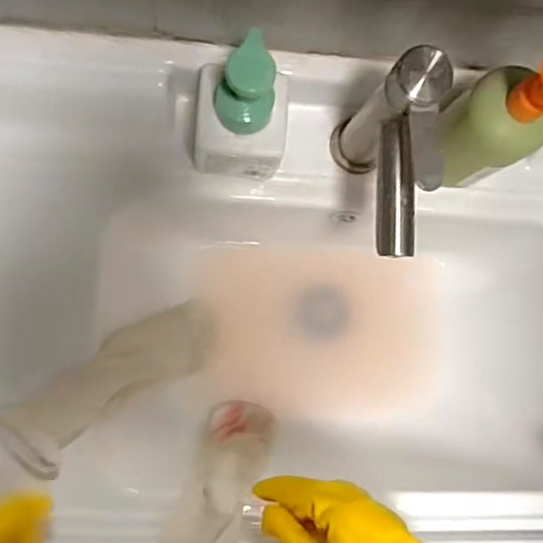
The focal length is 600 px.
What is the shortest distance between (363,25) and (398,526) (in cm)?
42.1

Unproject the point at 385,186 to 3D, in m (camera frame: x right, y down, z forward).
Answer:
(0.089, -0.065, 0.469)

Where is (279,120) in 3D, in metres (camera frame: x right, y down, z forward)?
(0.006, -0.125, 0.507)

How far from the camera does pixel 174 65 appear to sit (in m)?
0.526

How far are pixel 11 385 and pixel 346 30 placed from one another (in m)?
0.432

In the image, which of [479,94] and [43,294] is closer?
[479,94]

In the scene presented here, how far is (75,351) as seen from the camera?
1.739ft

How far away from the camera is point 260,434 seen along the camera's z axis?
618 mm

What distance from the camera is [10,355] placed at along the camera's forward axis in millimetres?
518

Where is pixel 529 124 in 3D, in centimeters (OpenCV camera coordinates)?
(20.2, -11.4, 47.5)

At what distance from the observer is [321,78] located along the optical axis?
1.791 feet

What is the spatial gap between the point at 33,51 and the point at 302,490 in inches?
16.65

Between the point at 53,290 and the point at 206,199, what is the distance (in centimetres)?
16.6

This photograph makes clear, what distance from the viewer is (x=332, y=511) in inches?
15.54

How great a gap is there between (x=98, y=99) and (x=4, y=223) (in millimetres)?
139

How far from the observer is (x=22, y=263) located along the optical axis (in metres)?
0.540

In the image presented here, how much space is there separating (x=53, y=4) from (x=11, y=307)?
0.845 ft

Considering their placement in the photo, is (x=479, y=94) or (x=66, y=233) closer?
(x=479, y=94)

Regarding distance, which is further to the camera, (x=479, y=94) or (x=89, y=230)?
(x=89, y=230)

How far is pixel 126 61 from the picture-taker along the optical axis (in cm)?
52.5

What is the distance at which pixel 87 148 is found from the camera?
54.3 centimetres
